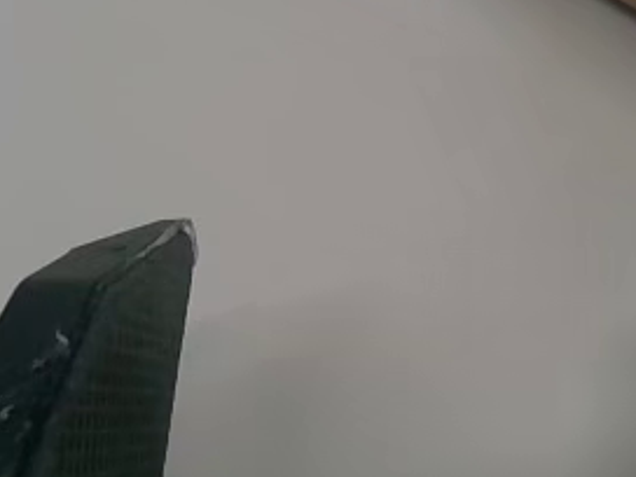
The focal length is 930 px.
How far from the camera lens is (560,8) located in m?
0.17

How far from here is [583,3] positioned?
0.17 m

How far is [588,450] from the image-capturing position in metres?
0.11

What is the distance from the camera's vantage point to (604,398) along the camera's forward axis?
0.376 ft

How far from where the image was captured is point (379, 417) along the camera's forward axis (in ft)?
0.38

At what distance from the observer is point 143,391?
8.5 centimetres

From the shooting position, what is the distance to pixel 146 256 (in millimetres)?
87

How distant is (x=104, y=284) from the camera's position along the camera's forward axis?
3.08 inches

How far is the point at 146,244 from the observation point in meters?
0.09
